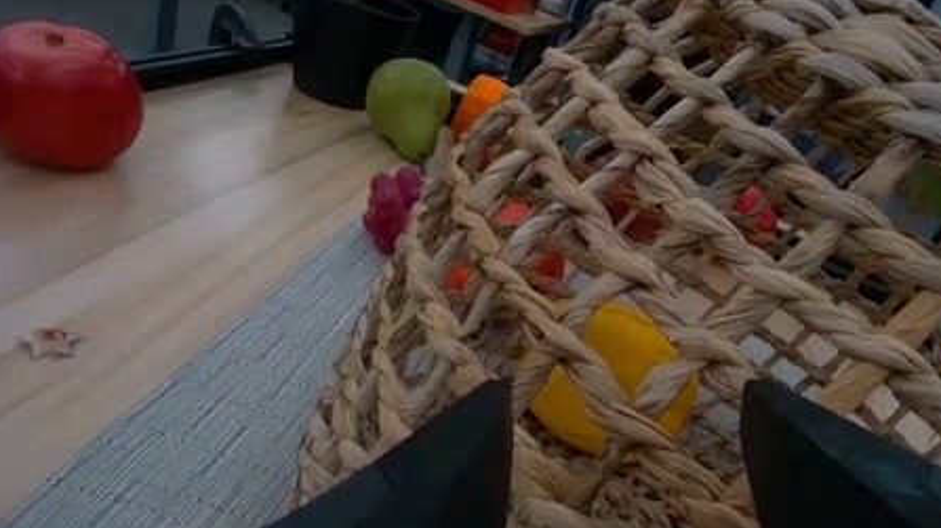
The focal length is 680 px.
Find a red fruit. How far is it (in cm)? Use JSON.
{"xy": [55, 80], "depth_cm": 37.2}
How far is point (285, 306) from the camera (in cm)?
37.1
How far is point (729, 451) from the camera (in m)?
0.277
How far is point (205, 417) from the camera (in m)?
0.284
